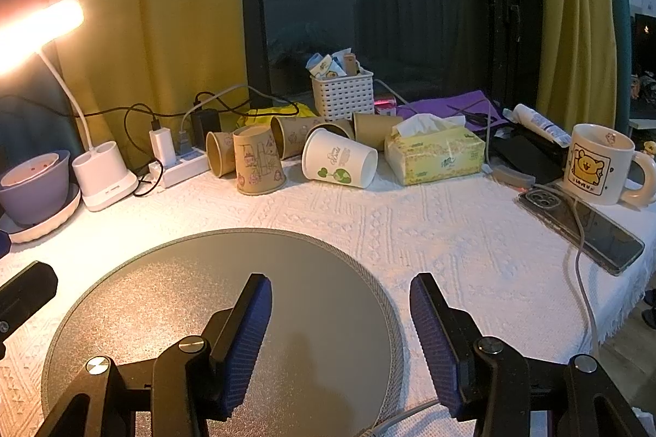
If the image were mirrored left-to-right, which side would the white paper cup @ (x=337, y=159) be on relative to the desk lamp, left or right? left
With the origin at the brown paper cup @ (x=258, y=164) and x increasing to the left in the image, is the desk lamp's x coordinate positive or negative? positive
